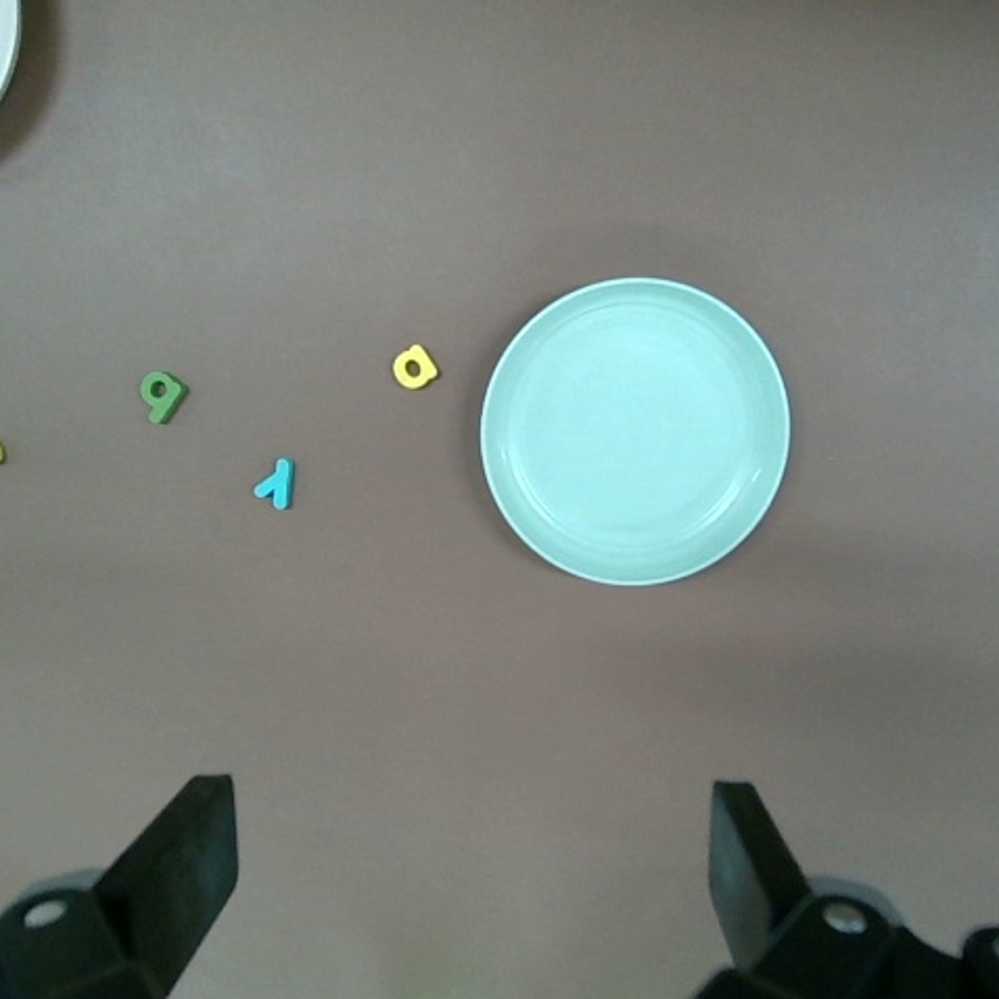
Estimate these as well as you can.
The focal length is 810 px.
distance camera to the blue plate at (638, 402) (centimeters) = 54
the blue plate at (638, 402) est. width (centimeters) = 20
